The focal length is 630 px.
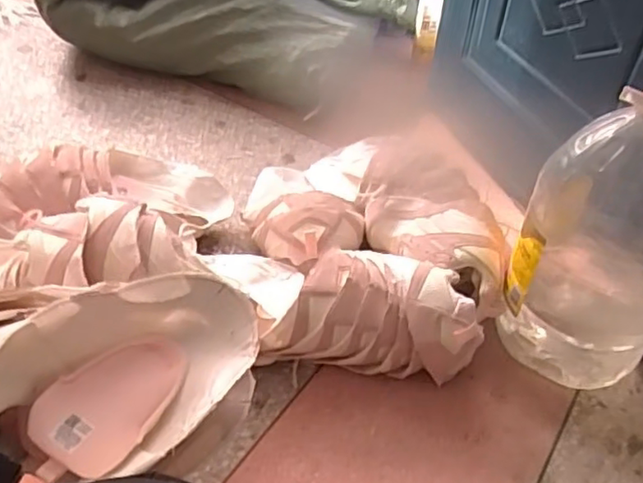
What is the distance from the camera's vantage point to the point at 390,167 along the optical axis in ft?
3.24

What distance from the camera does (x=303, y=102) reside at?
1274 mm

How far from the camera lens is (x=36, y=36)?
4.568 feet

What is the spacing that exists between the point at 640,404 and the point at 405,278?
1.180 feet

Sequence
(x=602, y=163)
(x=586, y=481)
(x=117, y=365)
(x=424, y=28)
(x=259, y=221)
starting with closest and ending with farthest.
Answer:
(x=117, y=365) → (x=602, y=163) → (x=586, y=481) → (x=259, y=221) → (x=424, y=28)

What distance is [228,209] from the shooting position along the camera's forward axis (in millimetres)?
1007

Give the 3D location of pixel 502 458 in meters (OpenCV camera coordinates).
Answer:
(0.221, 0.266, 0.768)

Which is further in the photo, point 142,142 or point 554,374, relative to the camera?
point 142,142

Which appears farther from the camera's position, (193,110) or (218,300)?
(193,110)

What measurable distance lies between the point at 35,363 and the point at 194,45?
877 mm

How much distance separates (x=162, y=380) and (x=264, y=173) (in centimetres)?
59.6

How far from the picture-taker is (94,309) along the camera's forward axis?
0.51 metres

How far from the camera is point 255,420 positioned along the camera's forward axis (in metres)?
0.79

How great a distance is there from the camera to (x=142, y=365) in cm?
53.5

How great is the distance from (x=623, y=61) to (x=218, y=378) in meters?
0.64

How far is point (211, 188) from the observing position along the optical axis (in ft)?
3.36

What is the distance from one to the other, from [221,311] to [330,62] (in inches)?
31.80

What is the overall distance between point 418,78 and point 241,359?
0.94 metres

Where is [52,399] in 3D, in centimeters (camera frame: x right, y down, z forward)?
(-21.0, 12.3, 50.3)

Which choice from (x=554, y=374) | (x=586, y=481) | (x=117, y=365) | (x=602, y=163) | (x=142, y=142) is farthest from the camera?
(x=142, y=142)

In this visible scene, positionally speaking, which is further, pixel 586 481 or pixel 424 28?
pixel 424 28

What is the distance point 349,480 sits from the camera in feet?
2.44

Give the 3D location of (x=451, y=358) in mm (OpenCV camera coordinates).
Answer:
(158, 142, 763)
